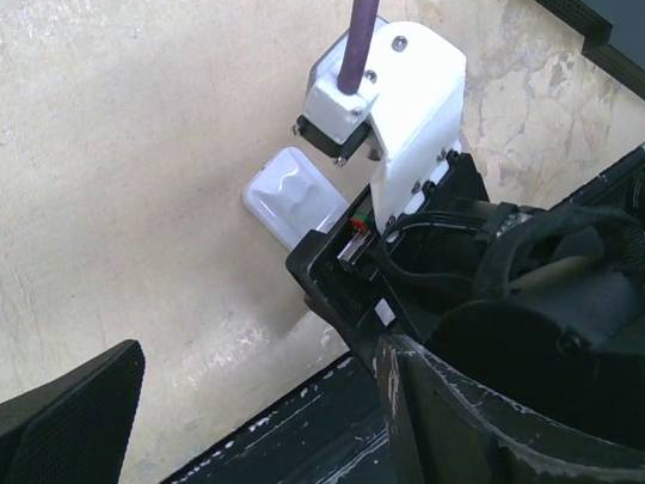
Depth check: is pixel column 210, row 177 in front of pixel column 344, row 87 from the camera's point of view?
No.

Let me know the depth of pixel column 278, row 48.
Roughly 334 mm.

How far away from the viewer does pixel column 618, row 328 sit?
Its depth is about 129 mm.

How far is pixel column 209, row 128 away from pixel column 198, row 299?
I'd say 104 mm.

For the log: distance between pixel column 278, row 48 and pixel column 5, row 243?
About 201 mm apart.

Depth of pixel column 198, row 299 from the viewer?
The depth is 308 mm.

How far are pixel column 344, row 87 and pixel column 210, row 177 from each other?
About 153 mm, straight-line.

